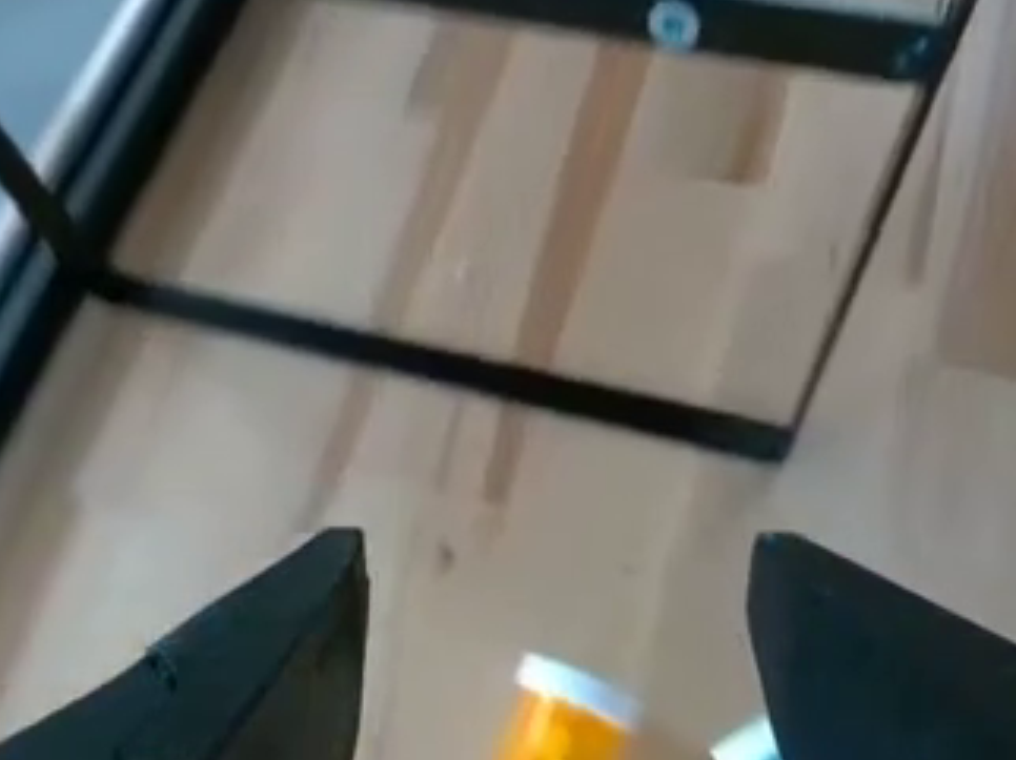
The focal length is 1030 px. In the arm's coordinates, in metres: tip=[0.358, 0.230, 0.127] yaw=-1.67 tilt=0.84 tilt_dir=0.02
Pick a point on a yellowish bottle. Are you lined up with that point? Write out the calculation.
Yellowish bottle: at (575, 714)
Where the gripper would land if lowered straight down: (614, 757)
Offset right in the image: about -0.007 m
Offset up in the image: about 0.007 m
Image right, in the arm's axes = (cos(yaw), sin(yaw)) = (cos(-1.67), sin(-1.67)) = (-0.099, -0.995)
Image up, in the arm's axes = (-sin(yaw), cos(yaw)) = (0.995, -0.099)
Move = offset right * image right + offset up * image up = -0.007 * (-0.099, -0.995) + 0.007 * (0.995, -0.099) = (0.008, 0.006) m
Target = tip + move = (0.358, 0.230) + (0.008, 0.006) = (0.366, 0.236) m
Length of the move = sqrt(0.008^2 + 0.006^2) = 0.010 m
Lined up (within 0.02 m)? 0.010 < 0.02, so yes
